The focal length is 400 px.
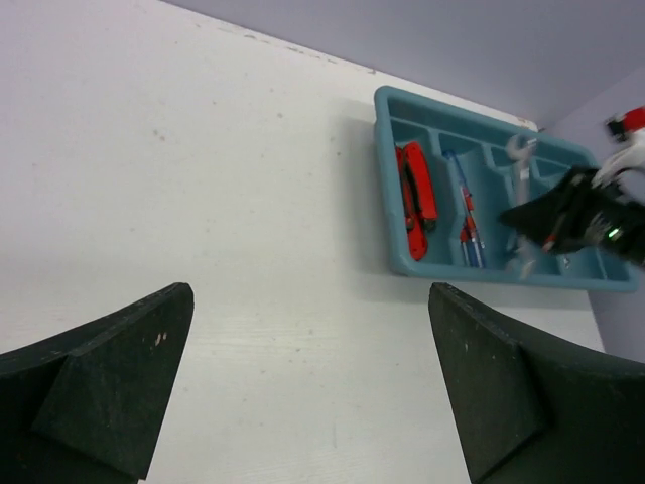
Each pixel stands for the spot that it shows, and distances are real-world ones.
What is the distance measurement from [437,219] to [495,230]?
0.125m

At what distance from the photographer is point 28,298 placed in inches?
14.89

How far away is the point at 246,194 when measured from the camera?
20.22 inches

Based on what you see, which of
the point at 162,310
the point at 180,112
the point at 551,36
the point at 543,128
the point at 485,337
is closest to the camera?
the point at 485,337

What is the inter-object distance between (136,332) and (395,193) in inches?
16.80

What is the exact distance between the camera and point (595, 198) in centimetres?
40.5

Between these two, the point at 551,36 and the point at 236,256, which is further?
the point at 551,36

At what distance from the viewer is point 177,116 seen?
1.670 ft

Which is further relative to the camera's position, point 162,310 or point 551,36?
point 551,36

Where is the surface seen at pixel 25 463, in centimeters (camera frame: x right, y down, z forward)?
(-5.4, 3.9, 7.0)

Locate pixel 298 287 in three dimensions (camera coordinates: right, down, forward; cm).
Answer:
(-3.3, 5.1, 50.0)

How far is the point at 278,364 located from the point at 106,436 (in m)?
0.378

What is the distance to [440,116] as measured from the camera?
0.625 m

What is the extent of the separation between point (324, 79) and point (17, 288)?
0.506 m

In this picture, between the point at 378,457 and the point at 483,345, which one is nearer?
the point at 483,345

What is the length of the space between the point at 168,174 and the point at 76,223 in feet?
0.379

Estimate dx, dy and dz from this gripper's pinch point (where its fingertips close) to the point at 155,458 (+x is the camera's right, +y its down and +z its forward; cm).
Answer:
(-15.9, 18.9, 22.9)

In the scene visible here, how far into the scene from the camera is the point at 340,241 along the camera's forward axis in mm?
549

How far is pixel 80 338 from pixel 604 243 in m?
0.460

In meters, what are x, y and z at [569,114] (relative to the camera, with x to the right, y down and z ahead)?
(0.553, -0.300, 0.879)

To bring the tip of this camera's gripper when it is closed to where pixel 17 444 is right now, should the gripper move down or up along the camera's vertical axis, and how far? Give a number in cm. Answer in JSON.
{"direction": "down", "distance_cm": 1.7}

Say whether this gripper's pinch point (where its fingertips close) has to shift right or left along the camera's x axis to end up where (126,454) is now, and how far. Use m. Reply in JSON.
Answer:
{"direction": "left", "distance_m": 0.045}

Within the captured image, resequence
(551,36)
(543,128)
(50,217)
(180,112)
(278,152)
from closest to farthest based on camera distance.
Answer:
(50,217) → (180,112) → (278,152) → (551,36) → (543,128)

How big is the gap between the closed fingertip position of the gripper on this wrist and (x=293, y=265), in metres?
0.360

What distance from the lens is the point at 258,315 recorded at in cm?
46.8

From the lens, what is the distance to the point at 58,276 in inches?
15.53

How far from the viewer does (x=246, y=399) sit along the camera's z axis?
43.0 cm
